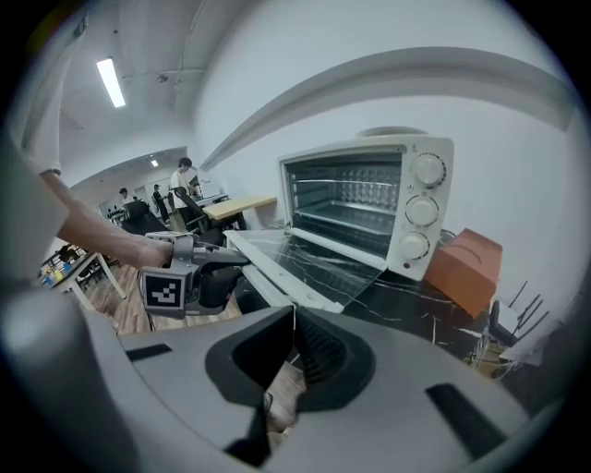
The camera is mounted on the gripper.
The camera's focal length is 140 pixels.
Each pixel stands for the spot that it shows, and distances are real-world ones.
What's the spatial distance between pixel 198,176 and pixel 301,213?
around 430.7 cm
Guess how far pixel 198,176 is from the lens.
around 324.2 cm
Kindly provide the distance between pixel 318,269 and pixel 328,318.
around 24.3 cm
I'm wondering how far pixel 241,183 is from pixel 391,238.
around 196.6 cm
Where along the depth axis is pixel 328,318, counting from the camera?
around 8.5 cm
What depth does the camera see pixel 301,213 at?
around 42.9 cm
Verify: pixel 318,269 has smaller depth from the camera than pixel 391,238. Yes or no?
no
